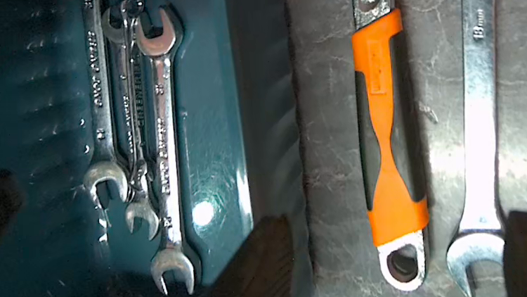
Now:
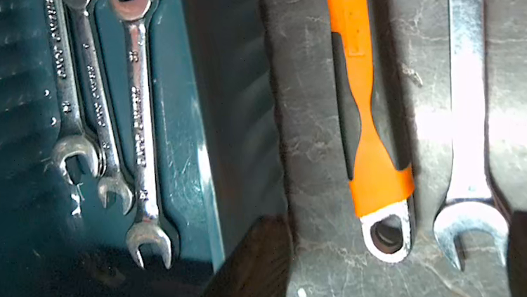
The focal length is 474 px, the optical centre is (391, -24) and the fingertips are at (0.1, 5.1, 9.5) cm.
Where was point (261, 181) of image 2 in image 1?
[287, 210]
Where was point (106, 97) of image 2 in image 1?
[138, 126]
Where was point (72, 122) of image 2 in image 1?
[104, 149]
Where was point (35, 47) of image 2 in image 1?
[74, 78]
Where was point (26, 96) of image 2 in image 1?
[61, 126]
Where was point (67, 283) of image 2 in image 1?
out of view
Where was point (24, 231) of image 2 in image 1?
[52, 257]
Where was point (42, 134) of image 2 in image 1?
[75, 161]
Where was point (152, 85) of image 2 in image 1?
[176, 116]
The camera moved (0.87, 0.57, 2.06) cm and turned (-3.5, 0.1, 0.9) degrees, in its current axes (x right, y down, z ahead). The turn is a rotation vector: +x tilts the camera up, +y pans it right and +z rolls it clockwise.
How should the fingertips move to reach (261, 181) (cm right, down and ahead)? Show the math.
Same point in image 1: (287, 210)
Lens distortion: small
Without the rotation = (287, 210) rotated by (3.5, -0.1, -0.9) degrees = (292, 177)
Disparity in x = 292 - 261 = 31 px
Pixels from centre = 292 - 391 = -99 px
Depth = (focal length · move right - pixels from centre · move ahead) / disparity = (474 · 0.87 - (-99) · 2.06) / 31 = (412.38 - (-203.94)) / 31 = 616.32 / 31 = 19.9 cm
Right of the camera ≈ -5.5 cm
Down from the camera ≈ 8.0 cm
Offset = (right, down, depth) - fingertips = (-5.5, 8.0, 19.9) - (0.1, 5.1, 9.5) = (-5.6, 2.9, 10.4) cm
Would the fingertips close on that exact spot? no
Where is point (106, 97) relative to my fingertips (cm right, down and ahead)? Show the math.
Same point in image 1: (138, 126)
Lens distortion: small
Without the rotation = (138, 126) rotated by (3.5, -0.1, -0.9) degrees = (143, 99)
Disparity in x = 143 - 106 = 37 px
Pixels from centre = 143 - 391 = -248 px
Depth = (focal length · move right - pixels from centre · move ahead) / disparity = (474 · 0.87 - (-248) · 2.06) / 37 = (412.38 - (-510.88)) / 37 = 923.26 / 37 = 25.0 cm
Right of the camera ≈ -15.1 cm
Down from the camera ≈ 5.9 cm
Offset = (right, down, depth) - fingertips = (-15.1, 5.9, 25.0) - (0.1, 5.1, 9.5) = (-15.2, 0.8, 15.5) cm
Would the fingertips close on that exact spot? no
